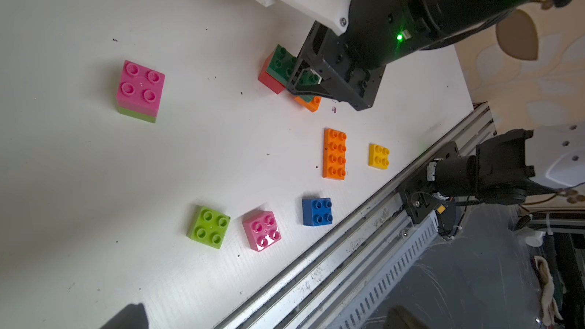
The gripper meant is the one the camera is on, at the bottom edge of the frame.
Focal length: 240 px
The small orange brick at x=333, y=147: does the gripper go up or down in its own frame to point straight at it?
down
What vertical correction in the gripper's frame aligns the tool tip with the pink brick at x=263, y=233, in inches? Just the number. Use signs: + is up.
-3.2
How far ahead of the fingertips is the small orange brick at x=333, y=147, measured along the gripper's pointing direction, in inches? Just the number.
9.9
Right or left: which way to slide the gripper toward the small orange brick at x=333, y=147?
right
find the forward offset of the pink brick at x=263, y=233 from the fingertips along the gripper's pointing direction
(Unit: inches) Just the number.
5.9
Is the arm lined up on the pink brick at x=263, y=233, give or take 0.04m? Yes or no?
No.
